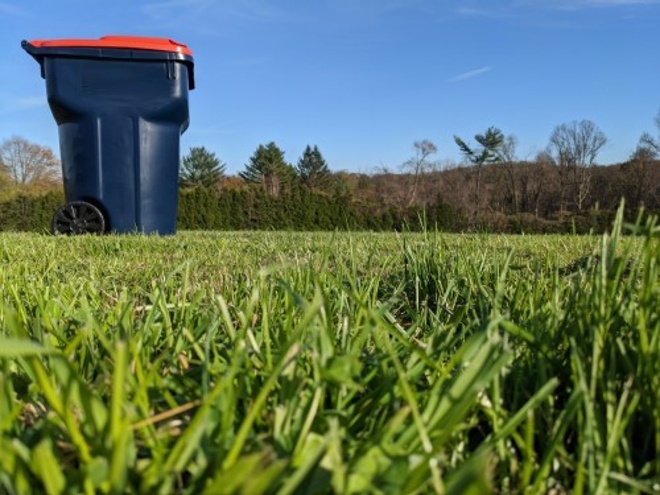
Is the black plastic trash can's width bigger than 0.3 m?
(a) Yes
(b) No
a
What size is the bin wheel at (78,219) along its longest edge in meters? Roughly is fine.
0.3 m
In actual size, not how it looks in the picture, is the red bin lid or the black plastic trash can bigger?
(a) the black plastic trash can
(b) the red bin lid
a
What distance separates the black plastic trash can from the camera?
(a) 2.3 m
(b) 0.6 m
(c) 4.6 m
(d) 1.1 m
c
